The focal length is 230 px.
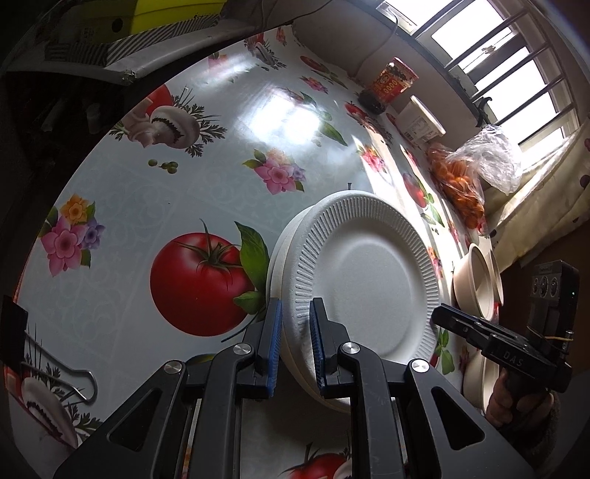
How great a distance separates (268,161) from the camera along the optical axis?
7.80 inches

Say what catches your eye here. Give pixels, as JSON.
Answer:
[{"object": "dark sleeve cuff", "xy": [544, 434]}]

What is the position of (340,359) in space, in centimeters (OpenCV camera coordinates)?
(1.8, 4.2, 7.7)

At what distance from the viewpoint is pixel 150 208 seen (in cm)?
13.2

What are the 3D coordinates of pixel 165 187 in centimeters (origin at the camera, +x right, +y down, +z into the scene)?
(-9.3, -4.4, 14.2)

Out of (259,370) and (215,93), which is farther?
(215,93)

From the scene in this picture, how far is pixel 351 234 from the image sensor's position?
0.570 ft

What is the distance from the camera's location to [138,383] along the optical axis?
0.298ft

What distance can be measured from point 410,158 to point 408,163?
0.102ft

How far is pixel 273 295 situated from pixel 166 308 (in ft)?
0.22

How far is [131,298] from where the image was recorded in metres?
0.11

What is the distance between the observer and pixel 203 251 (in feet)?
0.47

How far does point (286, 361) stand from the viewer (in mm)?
127

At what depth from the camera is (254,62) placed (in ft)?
0.86

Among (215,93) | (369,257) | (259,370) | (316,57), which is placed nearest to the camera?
(259,370)

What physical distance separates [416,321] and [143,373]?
0.22 m

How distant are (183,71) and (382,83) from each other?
0.37 meters

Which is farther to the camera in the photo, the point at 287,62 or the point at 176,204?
the point at 287,62
